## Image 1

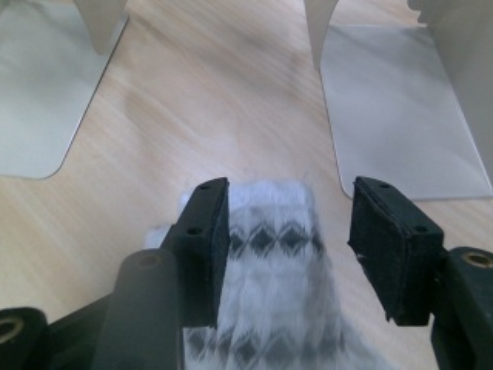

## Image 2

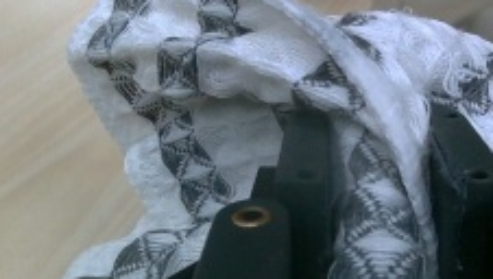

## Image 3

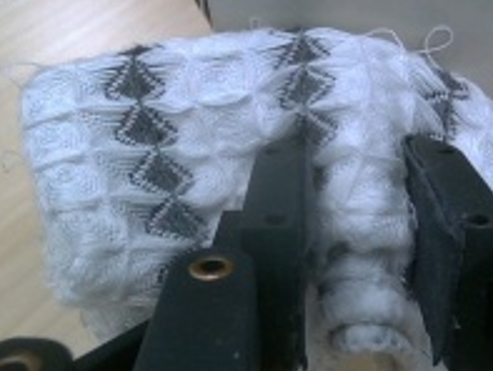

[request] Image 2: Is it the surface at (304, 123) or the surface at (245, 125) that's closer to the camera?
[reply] surface at (304, 123)
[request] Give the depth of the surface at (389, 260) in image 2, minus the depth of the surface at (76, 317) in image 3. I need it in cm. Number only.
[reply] -17.6
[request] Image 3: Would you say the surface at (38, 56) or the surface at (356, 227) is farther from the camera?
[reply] surface at (38, 56)
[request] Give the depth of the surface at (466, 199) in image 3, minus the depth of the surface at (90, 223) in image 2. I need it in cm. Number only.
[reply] -11.8
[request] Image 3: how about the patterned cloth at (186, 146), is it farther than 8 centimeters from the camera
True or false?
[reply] true
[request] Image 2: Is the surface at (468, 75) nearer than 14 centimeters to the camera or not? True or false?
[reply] true
